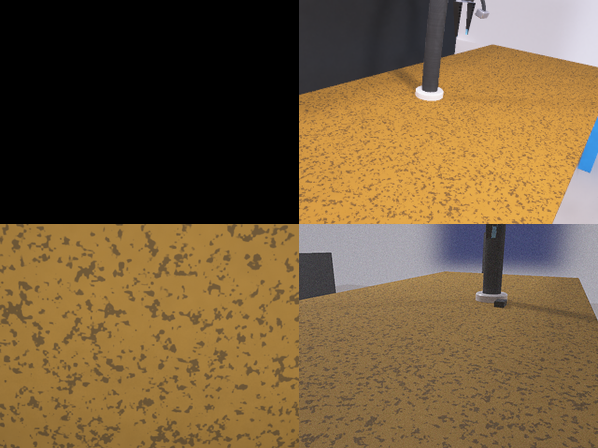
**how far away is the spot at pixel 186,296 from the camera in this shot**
Close to 0.245 m.

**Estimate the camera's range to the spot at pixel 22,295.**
Estimated at 0.237 m.

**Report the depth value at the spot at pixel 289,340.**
Somewhere near 0.263 m.

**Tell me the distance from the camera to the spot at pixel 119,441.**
The spot at pixel 119,441 sits about 0.287 m away.

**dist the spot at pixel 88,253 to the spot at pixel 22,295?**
0.053 m or so.

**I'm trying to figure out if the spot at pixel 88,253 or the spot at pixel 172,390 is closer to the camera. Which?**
The spot at pixel 88,253 is in front.

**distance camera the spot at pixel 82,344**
The spot at pixel 82,344 sits about 0.254 m away.

